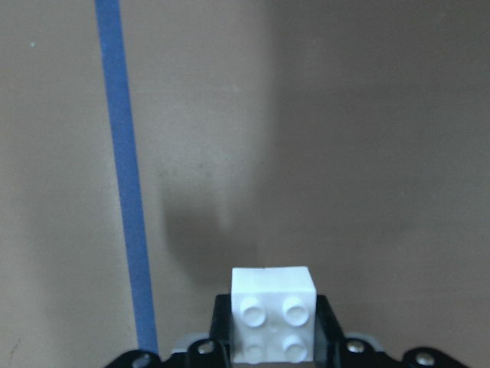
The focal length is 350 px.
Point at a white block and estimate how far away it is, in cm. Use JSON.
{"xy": [272, 299], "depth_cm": 13.8}
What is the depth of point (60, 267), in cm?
17.5
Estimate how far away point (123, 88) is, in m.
0.156
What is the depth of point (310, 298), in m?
0.138
